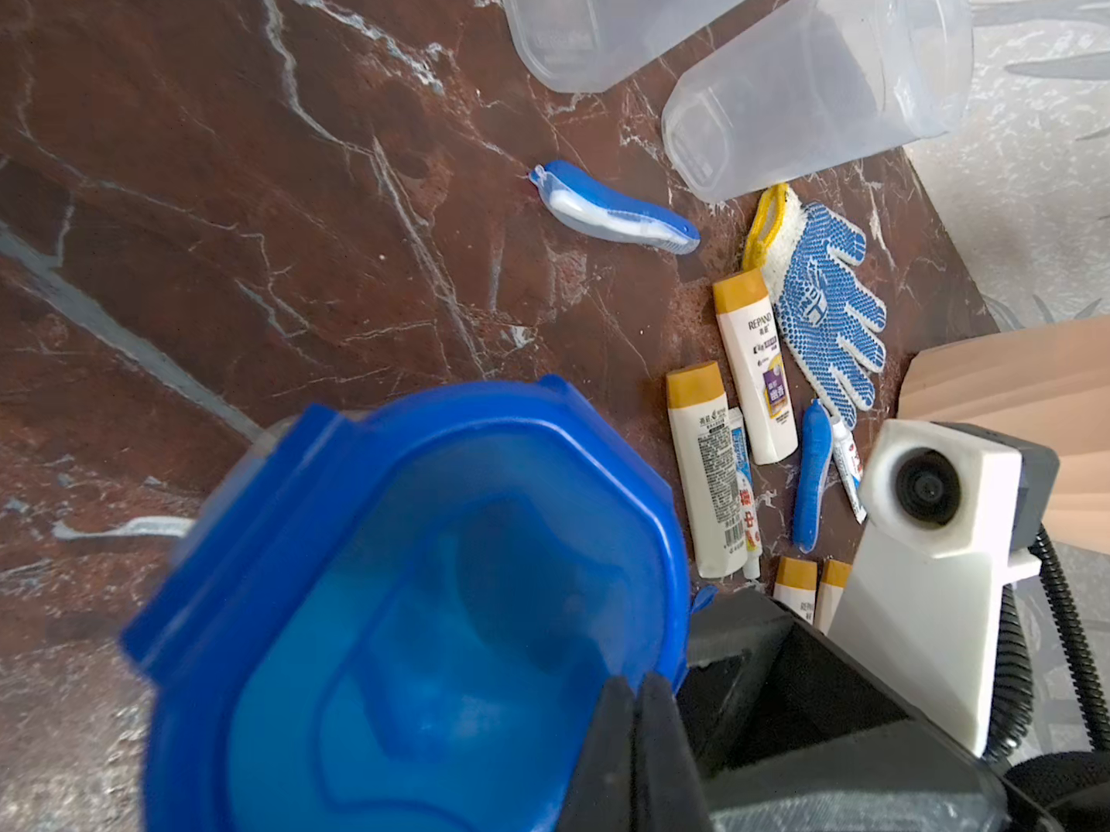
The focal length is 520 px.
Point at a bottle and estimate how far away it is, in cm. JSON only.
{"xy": [741, 298], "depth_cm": 32.4}
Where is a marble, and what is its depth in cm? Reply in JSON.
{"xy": [220, 220], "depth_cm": 17.3}
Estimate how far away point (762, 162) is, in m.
0.278
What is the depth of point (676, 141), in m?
0.299
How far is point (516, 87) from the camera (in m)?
0.243
